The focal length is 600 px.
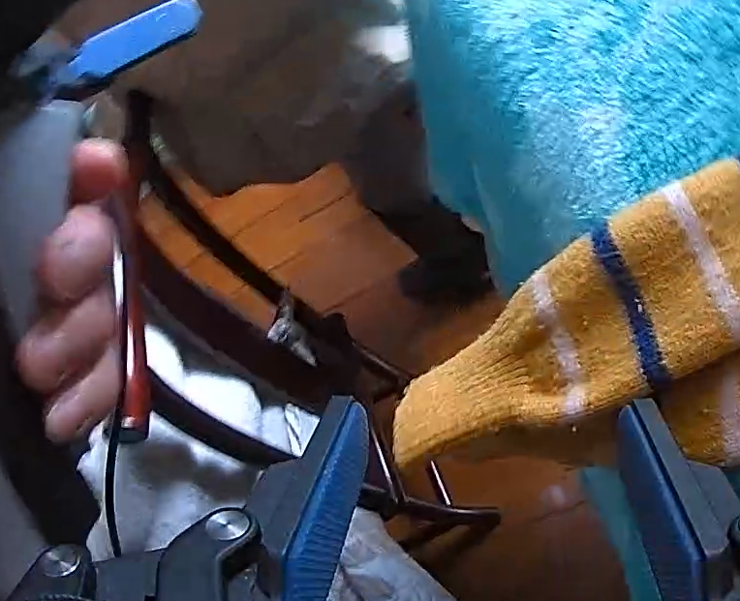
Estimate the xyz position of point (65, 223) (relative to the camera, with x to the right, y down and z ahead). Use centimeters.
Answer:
(-7.8, -1.7, 13.5)

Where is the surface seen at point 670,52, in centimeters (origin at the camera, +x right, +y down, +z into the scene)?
(8.8, -7.4, 15.0)

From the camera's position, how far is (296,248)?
4.336 feet

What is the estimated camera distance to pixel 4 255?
0.12m

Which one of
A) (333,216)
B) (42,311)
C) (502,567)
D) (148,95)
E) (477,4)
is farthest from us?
(333,216)

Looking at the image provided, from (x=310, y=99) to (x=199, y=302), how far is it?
0.18m

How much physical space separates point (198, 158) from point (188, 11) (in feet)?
1.02

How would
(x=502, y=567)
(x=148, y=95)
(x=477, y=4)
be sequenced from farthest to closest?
(x=502, y=567)
(x=148, y=95)
(x=477, y=4)

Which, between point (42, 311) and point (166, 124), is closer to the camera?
point (42, 311)

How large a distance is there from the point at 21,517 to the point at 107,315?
0.06m

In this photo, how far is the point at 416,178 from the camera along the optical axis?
0.66m

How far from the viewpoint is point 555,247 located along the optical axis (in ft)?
0.50

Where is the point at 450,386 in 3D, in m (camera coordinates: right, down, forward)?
(0.019, 0.020, 0.138)

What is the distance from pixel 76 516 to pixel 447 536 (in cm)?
69.8

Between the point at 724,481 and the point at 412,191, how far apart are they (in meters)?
0.63

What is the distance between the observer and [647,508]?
8.7cm

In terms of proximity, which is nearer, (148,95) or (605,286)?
(605,286)

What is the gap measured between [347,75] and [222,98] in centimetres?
10.5

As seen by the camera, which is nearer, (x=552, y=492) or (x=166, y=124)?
(x=166, y=124)

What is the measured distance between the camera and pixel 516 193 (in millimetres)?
172

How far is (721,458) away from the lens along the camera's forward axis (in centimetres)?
9.9

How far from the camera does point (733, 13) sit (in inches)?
5.63

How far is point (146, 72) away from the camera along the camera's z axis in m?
0.44
